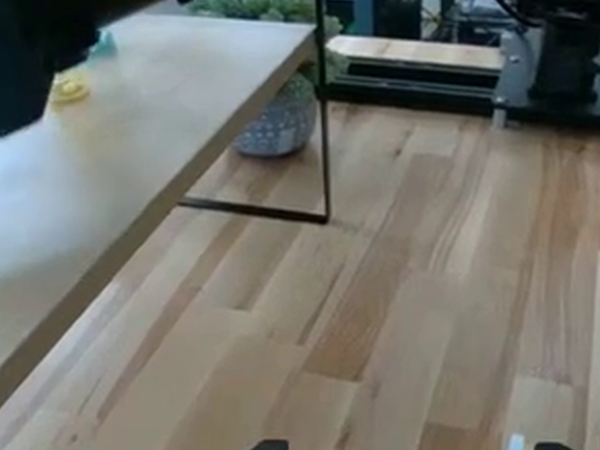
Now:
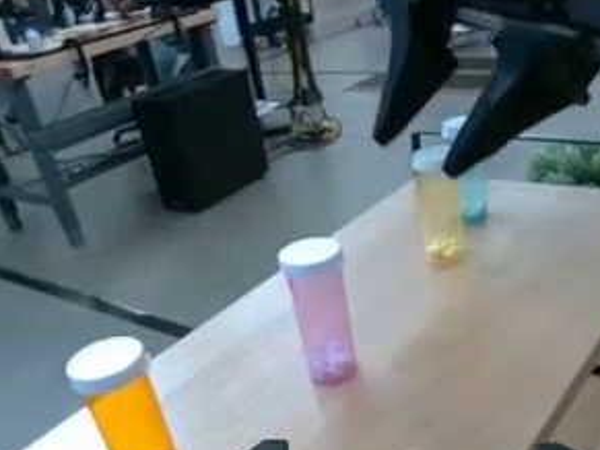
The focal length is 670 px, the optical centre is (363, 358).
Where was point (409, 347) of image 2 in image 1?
[1, 176]
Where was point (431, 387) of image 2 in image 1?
[18, 210]
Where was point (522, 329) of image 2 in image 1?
[124, 150]
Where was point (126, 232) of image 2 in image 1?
out of view
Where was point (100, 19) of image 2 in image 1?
out of view
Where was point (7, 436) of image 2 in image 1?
out of view
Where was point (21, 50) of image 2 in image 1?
out of view
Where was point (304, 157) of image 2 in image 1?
hidden
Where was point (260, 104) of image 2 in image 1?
out of view
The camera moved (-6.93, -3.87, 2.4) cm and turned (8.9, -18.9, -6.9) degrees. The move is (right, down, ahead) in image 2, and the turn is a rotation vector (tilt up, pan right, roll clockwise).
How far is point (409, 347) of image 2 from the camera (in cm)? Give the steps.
In image 1: (1, 176)
Lens distortion: small
With the camera's turn undone = (1, 176) rotated by (-8.9, 18.9, 6.9) degrees = (272, 273)
Shift in x = 272 − 409 = -137 px
Pixels from centre = 272 − 363 = -91 px
Depth = (focal length × move right − pixels from centre × move ahead) ÷ shift = (670 × (-6.93) − (-91) × 2.4) ÷ (-137) = (-4643.1 − (-218.4)) ÷ (-137) = -4424.7 ÷ (-137) = 32.3 cm
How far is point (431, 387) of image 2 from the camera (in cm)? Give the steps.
In image 1: (18, 210)
Lens distortion: small
With the camera's turn undone = (18, 210) rotated by (-8.9, 18.9, 6.9) degrees = (281, 303)
Shift in x = 281 − 431 = -150 px
Pixels from centre = 281 − 363 = -82 px
Depth = (focal length × move right − pixels from centre × move ahead) ÷ shift = (670 × (-6.93) − (-82) × 2.4) ÷ (-150) = (-4643.1 − (-196.8)) ÷ (-150) = -4446.3 ÷ (-150) = 29.6 cm
